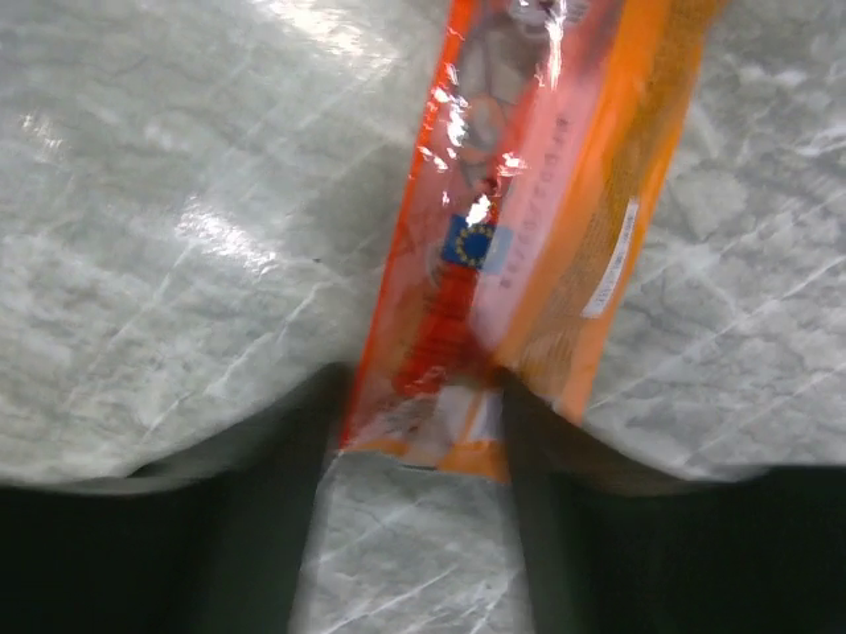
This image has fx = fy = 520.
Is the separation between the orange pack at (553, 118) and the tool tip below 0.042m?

No

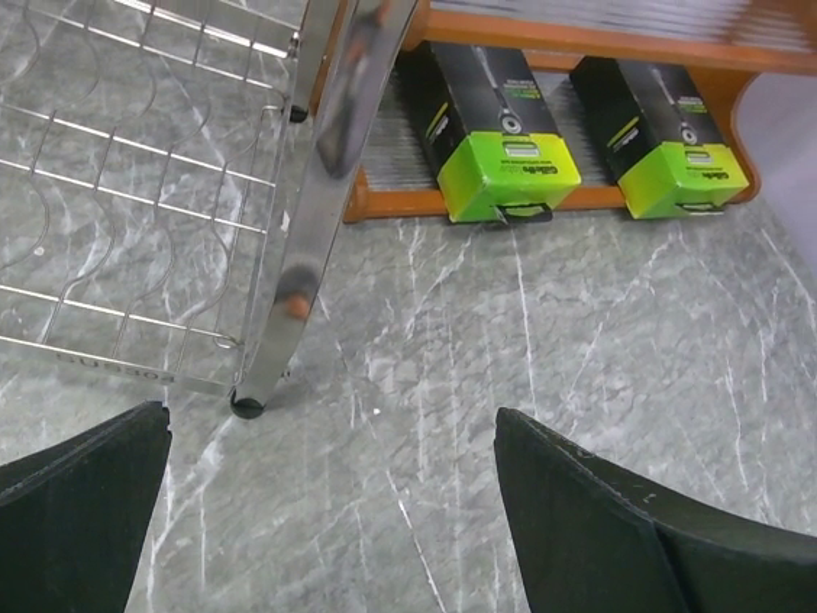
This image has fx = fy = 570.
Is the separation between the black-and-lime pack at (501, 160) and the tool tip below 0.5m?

Yes

